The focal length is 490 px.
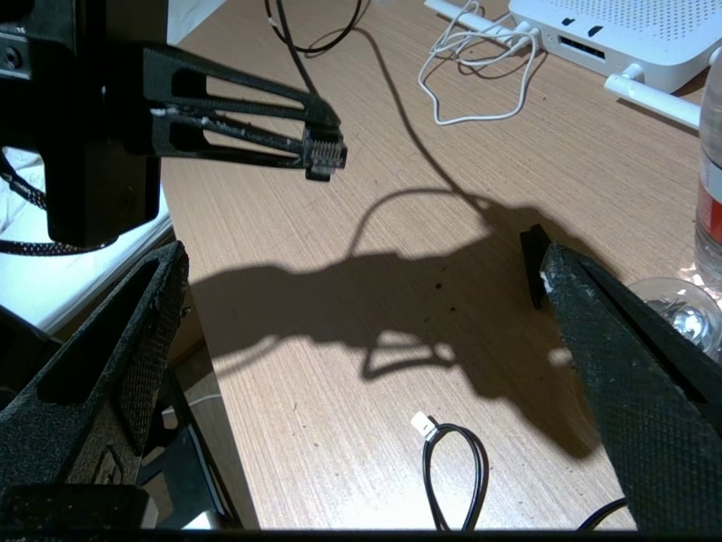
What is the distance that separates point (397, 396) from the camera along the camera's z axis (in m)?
0.338

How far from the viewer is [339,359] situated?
1.234ft

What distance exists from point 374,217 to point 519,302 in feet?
0.507

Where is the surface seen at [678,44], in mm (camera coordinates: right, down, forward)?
(223, -160, 355)

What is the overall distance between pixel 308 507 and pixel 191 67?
0.939ft

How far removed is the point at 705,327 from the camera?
24.1 cm

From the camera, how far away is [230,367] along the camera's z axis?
1.397 feet

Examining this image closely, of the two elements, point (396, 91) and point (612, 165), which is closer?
point (612, 165)

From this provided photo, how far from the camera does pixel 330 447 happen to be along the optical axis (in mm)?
342

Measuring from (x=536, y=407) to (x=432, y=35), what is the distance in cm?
41.0

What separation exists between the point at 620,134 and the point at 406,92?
21.6 cm

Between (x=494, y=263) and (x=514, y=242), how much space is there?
0.82 inches

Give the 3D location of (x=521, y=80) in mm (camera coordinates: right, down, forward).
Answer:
(138, -164, 428)

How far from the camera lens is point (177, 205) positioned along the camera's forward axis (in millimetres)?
607

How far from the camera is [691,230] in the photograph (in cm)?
30.1

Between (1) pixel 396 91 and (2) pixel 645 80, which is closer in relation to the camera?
(2) pixel 645 80

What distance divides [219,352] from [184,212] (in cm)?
23.0

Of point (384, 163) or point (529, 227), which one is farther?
point (384, 163)

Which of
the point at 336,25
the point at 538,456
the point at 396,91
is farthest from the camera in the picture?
the point at 336,25

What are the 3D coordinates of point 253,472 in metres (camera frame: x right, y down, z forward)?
(-0.083, 0.154, 0.361)

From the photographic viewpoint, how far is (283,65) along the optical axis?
0.646 metres

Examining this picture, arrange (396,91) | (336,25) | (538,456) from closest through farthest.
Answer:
(538,456)
(396,91)
(336,25)

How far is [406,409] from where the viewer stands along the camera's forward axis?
330mm
